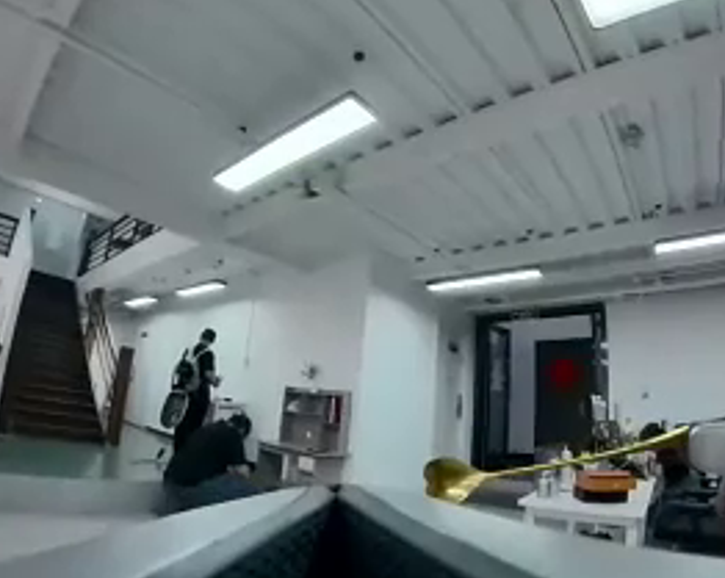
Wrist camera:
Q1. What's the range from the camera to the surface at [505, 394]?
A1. Depth: 587.1 centimeters.

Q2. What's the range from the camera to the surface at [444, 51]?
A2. Depth: 194.7 centimeters.

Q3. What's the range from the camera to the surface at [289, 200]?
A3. Depth: 339.6 centimeters.

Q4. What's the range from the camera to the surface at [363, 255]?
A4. Depth: 436.1 centimeters.

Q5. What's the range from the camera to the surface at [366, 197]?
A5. Depth: 348.9 centimeters.

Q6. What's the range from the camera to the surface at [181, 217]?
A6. Depth: 372.8 centimeters.

